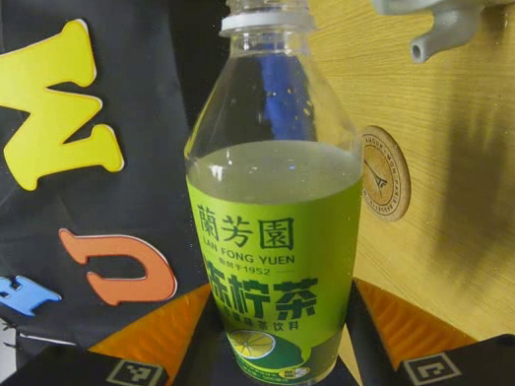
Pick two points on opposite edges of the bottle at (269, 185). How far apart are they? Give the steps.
Physical size: about 5.2 cm
Opposite edges: (188, 185), (360, 185)
Size in the image = 360 - 188 = 172 px
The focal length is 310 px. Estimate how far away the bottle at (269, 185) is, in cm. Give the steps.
Depth = focal length * physical size / size in the image = 310 * 5.2 / 172 = 9.4 cm
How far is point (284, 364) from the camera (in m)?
0.11
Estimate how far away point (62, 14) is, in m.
0.44
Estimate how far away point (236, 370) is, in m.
0.69
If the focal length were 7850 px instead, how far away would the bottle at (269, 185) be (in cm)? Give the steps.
Depth = focal length * physical size / size in the image = 7850 * 5.2 / 172 = 237.3 cm
